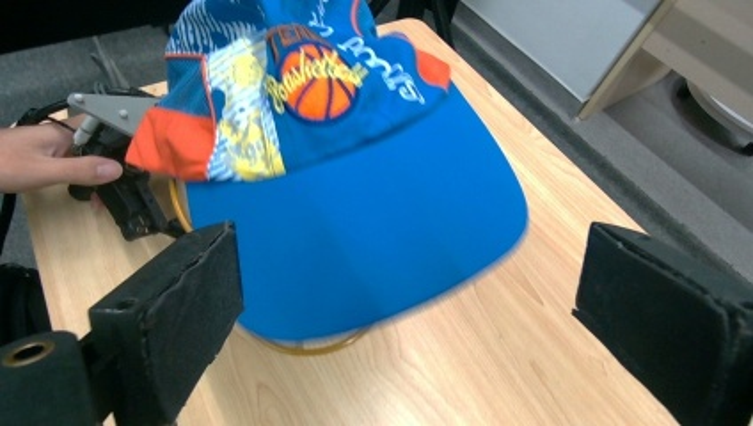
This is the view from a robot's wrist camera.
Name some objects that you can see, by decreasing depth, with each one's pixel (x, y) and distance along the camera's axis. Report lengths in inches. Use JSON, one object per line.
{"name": "white cabinet", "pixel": [576, 41], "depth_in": 53.9}
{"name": "gold wire stand", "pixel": [295, 348], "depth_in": 13.7}

